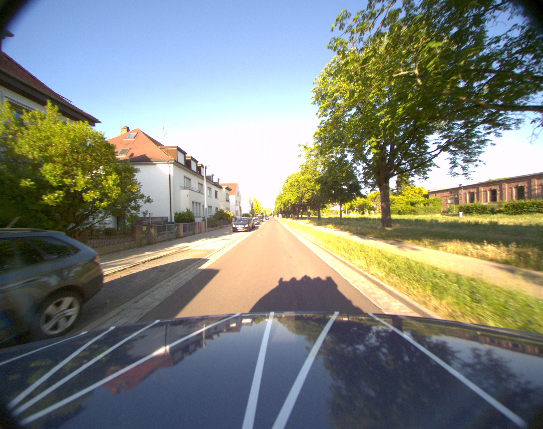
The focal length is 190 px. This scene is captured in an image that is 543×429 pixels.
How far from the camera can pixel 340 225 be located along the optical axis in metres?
20.3

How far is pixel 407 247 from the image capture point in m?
8.35

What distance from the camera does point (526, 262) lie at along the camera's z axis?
4.97 meters

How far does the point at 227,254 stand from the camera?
8.77 meters

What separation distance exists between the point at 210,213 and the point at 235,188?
78.9 feet

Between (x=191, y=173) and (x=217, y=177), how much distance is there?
46.5 feet

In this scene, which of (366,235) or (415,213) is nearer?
(366,235)

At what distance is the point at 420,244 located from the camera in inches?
338

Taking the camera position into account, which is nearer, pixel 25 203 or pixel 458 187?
pixel 25 203

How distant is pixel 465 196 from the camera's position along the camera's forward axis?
45.6 meters

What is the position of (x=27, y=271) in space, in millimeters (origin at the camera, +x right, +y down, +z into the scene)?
(-3005, 675, 2339)

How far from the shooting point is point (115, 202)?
318 inches

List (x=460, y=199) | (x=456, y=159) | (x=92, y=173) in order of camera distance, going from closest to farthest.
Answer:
(x=92, y=173) → (x=456, y=159) → (x=460, y=199)

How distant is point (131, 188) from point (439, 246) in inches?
503

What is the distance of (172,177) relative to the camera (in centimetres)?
1952

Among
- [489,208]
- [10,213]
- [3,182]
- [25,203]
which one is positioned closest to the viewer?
[3,182]

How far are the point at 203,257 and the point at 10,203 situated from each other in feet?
20.1

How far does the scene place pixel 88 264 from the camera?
10.3 ft

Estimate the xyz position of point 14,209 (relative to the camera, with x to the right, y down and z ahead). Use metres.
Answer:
(-8.18, -0.24, 6.04)

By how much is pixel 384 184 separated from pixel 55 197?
1626 centimetres

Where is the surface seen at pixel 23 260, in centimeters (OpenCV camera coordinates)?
(-310, 54, 237)

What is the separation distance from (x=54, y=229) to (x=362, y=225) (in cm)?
2030

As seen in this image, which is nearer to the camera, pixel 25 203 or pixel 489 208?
pixel 25 203
